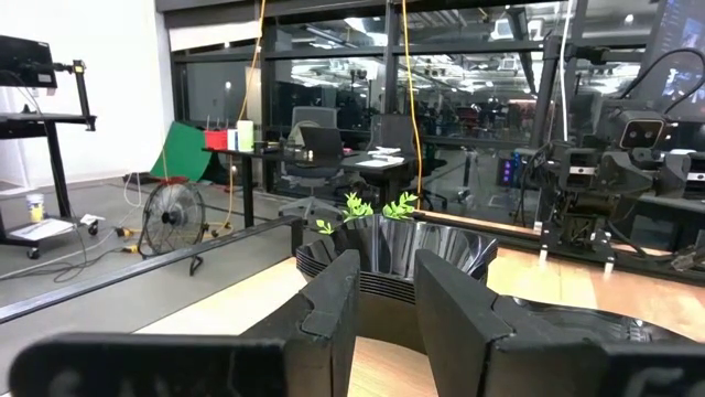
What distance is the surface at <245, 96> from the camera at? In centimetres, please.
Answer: 442.2 centimetres.
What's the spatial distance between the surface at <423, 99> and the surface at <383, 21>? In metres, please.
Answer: 0.879 metres.
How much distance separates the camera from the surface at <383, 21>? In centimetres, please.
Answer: 357.1 centimetres.
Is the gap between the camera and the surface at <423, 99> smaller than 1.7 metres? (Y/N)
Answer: N.
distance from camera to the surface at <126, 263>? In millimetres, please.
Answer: 2511 millimetres.
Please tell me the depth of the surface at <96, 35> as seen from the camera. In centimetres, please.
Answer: 378.4 centimetres.
